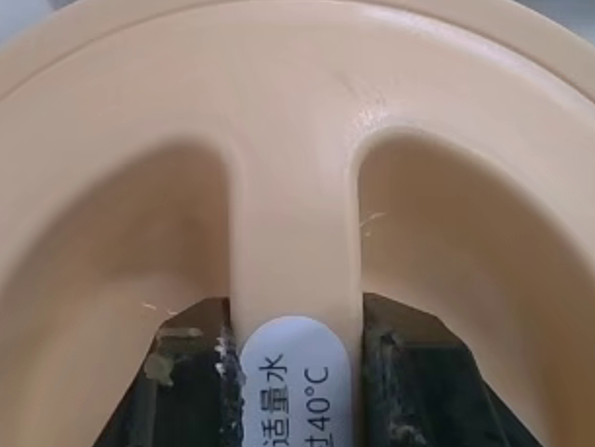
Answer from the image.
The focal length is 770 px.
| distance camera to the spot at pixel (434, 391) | 7.4 cm |
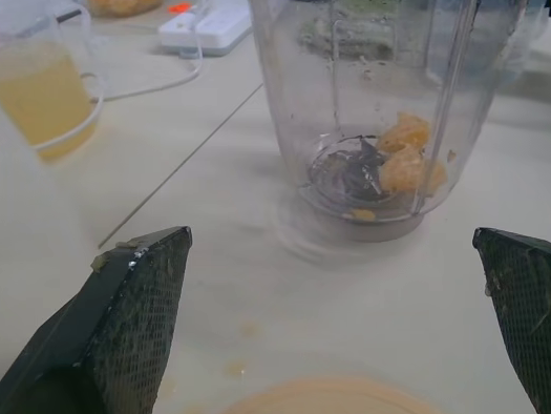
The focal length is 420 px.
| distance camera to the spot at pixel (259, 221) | 26.6 cm |
